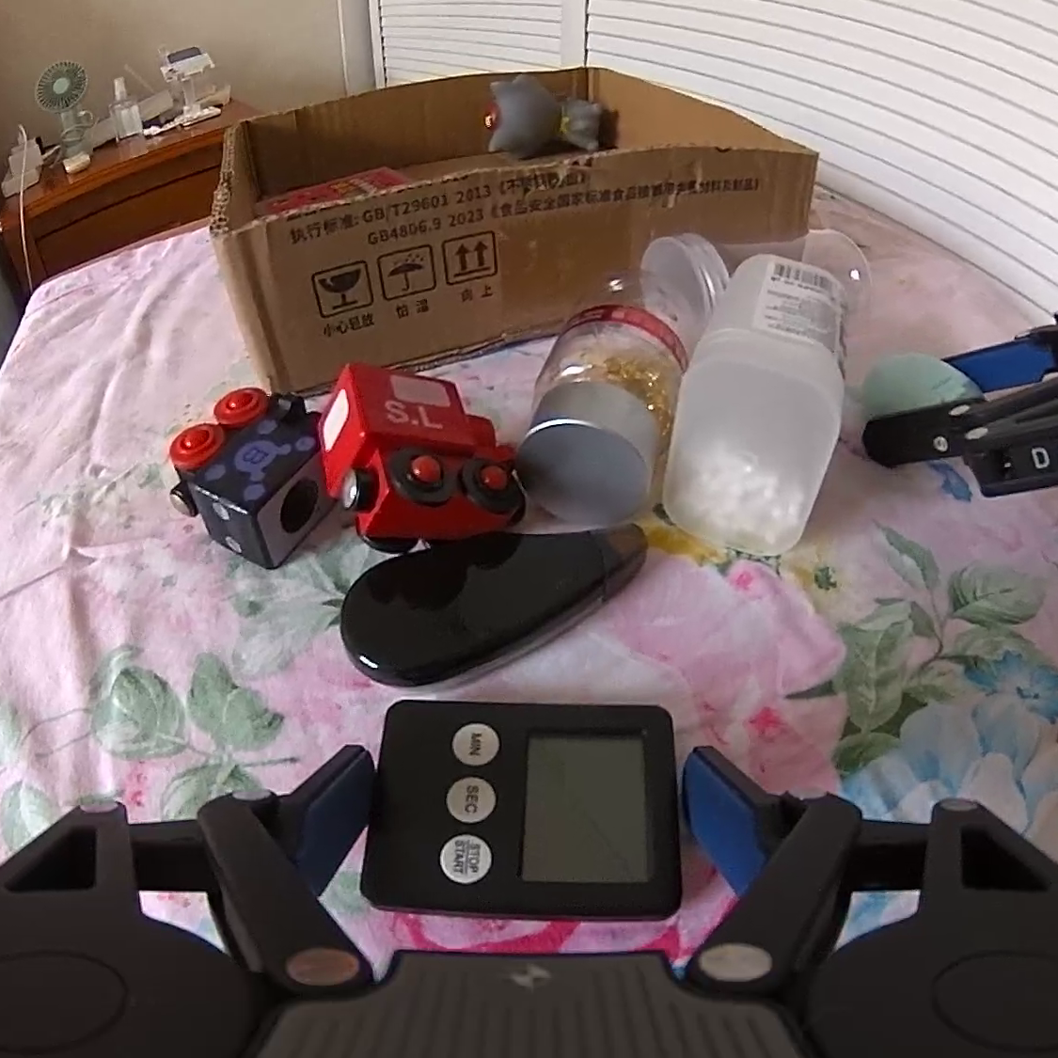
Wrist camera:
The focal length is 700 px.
> Is the red toy at x=419, y=469's width bigger than 30 millimetres? Return JSON.
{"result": true}
> Judging by the image, how wide do you think the black digital timer at x=497, y=809 is? Measure in millimeters. Return JSON.
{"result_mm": 61}
> I want to know how far the cardboard box at x=481, y=253 is from the camera. Measure in millimeters. Return JSON.
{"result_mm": 235}
> Which of these is closer to the viewer: the black digital timer at x=497, y=809 or the wooden nightstand at x=142, y=189? Return JSON.
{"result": "black digital timer"}
> Give the depth of the red toy at x=419, y=469 relative to the camera. Measure in millimeters. Return JSON.
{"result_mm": 173}
